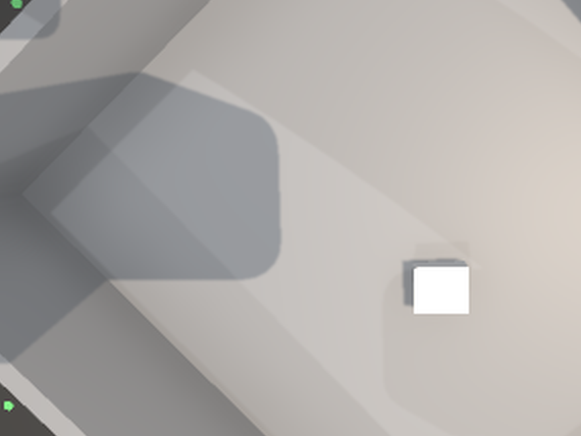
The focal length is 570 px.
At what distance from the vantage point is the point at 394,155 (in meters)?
0.254

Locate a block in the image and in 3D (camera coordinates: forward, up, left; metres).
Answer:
[441,288], at (0.249, -0.032, -0.069)

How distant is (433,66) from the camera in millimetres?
245

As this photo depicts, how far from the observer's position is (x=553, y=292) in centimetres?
25.1

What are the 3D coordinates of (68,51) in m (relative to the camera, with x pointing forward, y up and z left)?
(0.211, 0.058, 0.075)

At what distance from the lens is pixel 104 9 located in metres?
0.204

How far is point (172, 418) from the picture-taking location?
247 mm

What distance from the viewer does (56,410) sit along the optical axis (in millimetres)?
208

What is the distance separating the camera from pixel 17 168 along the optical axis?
26.1cm

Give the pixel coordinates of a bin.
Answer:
[386, 123]

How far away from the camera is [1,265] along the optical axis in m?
0.241

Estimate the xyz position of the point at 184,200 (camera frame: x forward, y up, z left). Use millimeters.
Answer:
(275, 8, 48)
